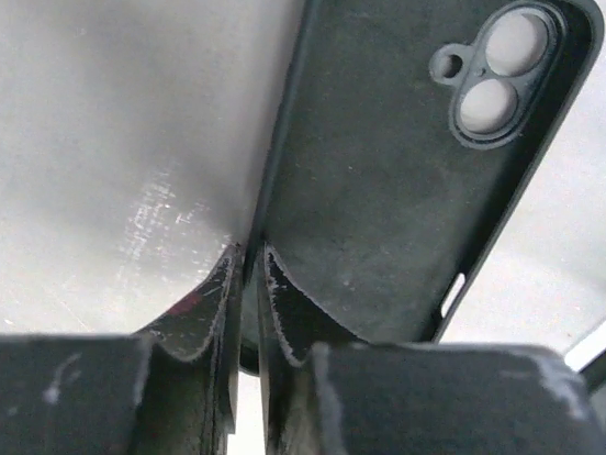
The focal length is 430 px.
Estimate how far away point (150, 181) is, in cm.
14.1
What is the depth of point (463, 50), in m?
0.11
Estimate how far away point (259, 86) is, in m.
0.13
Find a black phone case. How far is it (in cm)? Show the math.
Location: (380, 207)
Endpoints: (278, 114), (528, 179)
Size in the image = √((528 - 278)² + (179 - 114)²) = 258 px
Physical size ≈ 7.8 cm
Depth = focal length × physical size / size in the image = 430 × 7.8 / 258 = 13.0 cm
